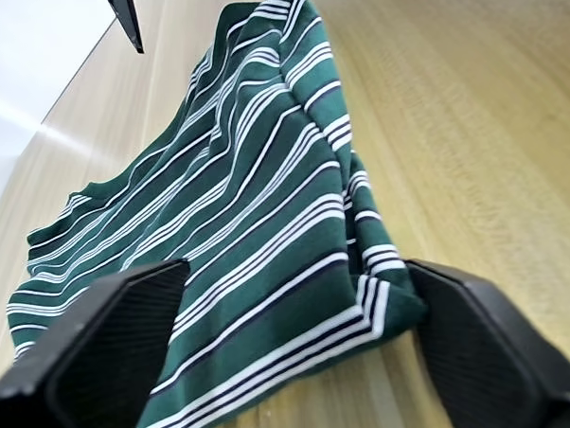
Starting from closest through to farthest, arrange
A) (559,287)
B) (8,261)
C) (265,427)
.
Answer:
(559,287), (265,427), (8,261)

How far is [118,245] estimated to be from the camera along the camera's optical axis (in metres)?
0.20

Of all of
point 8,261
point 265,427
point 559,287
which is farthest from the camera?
point 8,261

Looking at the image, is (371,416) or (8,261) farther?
(8,261)

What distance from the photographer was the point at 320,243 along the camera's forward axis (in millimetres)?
88

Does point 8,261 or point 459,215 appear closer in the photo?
point 459,215

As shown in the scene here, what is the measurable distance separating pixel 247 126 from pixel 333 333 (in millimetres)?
100

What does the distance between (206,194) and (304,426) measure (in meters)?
0.13

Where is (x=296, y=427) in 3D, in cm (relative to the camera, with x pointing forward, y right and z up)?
(9.7, 0.4, -7.6)

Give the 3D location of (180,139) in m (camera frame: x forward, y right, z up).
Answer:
(0.221, -0.078, 0.055)

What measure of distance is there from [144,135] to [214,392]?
25.5cm

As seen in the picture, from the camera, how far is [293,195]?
0.10 meters

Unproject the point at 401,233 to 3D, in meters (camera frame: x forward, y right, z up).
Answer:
(0.106, 0.044, -0.007)

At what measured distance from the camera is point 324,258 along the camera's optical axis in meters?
0.09

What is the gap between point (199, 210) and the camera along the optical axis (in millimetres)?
171

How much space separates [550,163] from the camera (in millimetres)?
90

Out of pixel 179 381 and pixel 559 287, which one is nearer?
pixel 559 287

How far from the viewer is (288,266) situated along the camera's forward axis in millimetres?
91

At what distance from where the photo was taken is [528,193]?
3.55 inches

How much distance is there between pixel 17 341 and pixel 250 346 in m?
0.23

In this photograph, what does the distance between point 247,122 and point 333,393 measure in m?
0.12

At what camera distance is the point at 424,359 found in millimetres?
81
